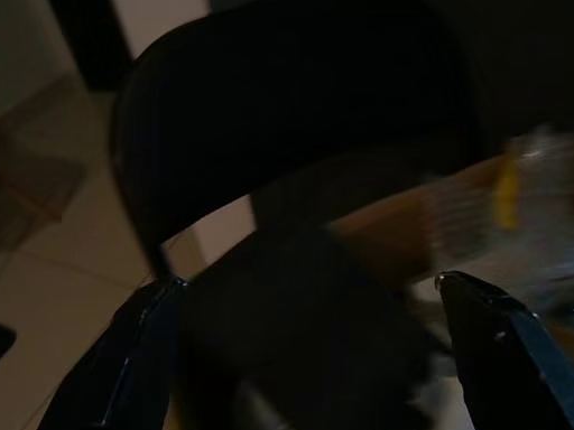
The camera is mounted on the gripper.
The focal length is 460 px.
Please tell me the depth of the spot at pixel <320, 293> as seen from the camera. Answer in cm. It's 30.9 cm away.
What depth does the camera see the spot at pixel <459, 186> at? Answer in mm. It's about 394 mm away.
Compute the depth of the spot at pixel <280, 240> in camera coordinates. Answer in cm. Maybe 33.5 cm.
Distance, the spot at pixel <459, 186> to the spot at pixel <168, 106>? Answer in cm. Approximately 26.1 cm.
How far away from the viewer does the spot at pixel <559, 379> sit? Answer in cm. Depth: 7.0 cm.
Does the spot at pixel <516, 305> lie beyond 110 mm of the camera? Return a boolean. False
